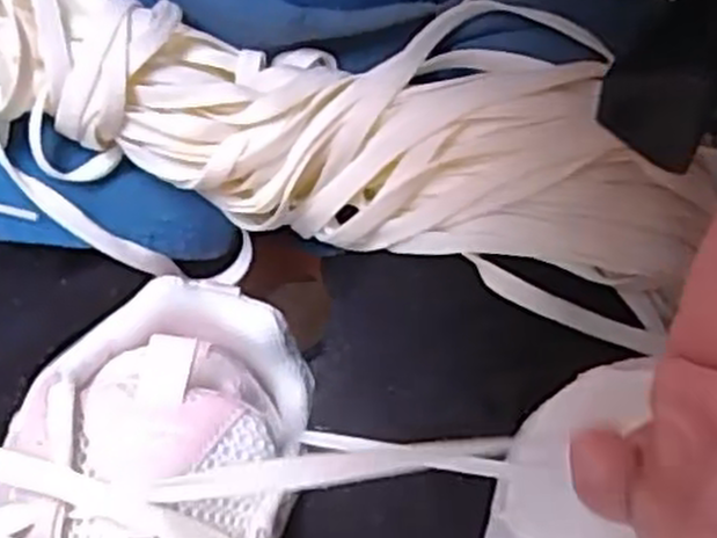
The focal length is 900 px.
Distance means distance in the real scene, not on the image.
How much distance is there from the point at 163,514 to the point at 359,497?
0.207 ft

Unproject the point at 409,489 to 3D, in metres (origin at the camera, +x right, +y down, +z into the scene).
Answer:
(0.017, 0.071, 0.297)

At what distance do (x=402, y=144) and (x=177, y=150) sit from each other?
82mm

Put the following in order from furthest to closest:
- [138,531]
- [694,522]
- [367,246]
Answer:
[367,246], [138,531], [694,522]

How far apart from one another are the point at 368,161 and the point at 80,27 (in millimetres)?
113

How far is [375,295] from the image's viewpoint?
1.086 feet

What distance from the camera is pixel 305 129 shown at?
0.326 meters

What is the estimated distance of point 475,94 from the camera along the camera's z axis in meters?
0.317

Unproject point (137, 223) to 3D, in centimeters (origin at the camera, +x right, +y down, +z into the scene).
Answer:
(-8.3, -1.8, 34.1)

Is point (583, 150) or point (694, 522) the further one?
point (583, 150)

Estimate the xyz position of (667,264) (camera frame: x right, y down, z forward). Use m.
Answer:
(0.109, -0.002, 0.316)

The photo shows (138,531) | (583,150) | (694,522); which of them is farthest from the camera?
(583,150)

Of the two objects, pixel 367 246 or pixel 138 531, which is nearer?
pixel 138 531

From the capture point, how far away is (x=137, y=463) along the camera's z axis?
0.276m

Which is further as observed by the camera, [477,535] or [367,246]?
[367,246]

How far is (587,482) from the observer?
7.11 inches

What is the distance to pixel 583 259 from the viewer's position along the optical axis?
31.4 cm

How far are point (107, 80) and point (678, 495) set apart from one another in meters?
0.234

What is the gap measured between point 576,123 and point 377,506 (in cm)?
14.3

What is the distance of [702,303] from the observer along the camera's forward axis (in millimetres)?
209

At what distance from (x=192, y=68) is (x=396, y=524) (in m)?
0.175

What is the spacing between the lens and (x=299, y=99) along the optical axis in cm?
33.0

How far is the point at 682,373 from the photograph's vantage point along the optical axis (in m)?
0.210
